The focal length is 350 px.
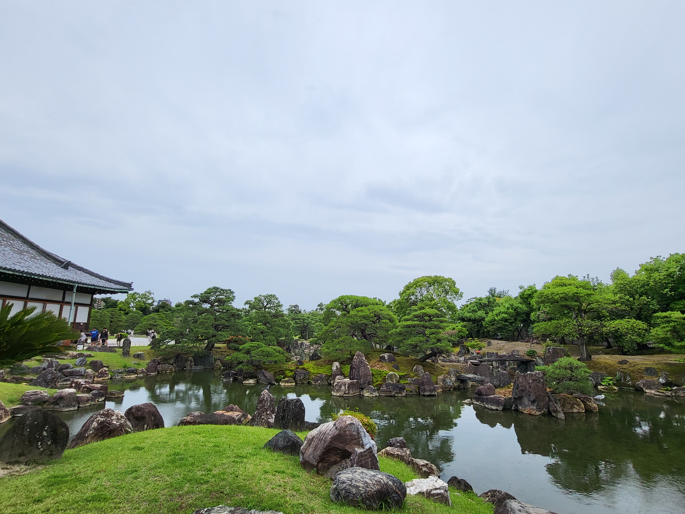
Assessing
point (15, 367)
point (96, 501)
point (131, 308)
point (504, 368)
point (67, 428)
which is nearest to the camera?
point (96, 501)

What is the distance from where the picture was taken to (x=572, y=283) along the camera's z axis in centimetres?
3795

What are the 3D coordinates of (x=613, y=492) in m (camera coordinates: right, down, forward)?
(8.42, 7.32, 9.86)

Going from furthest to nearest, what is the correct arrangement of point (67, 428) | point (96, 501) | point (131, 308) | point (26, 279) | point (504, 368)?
1. point (131, 308)
2. point (504, 368)
3. point (26, 279)
4. point (67, 428)
5. point (96, 501)

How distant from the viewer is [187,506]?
5129mm

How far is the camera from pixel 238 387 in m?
27.2

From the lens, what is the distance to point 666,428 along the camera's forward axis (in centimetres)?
1605

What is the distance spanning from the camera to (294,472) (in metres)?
6.70

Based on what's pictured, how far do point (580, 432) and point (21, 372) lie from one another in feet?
103

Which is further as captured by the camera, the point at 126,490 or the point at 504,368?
the point at 504,368

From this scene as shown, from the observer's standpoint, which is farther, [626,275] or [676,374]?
[626,275]

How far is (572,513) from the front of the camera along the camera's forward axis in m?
8.64

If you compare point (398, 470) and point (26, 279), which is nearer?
point (398, 470)

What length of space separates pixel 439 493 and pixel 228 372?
86.3ft

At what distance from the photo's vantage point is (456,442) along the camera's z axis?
48.0 feet

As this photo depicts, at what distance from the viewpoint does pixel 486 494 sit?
8.68 meters

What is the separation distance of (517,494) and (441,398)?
15.1 metres

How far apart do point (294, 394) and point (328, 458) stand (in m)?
19.2

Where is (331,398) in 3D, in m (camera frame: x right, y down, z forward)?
(-0.65, 9.77, 23.31)

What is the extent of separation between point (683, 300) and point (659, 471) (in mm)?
29512

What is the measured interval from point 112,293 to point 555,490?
20650 mm

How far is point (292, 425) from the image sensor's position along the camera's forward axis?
11480mm

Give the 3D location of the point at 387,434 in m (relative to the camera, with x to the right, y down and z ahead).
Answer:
(2.11, 8.19, 15.41)
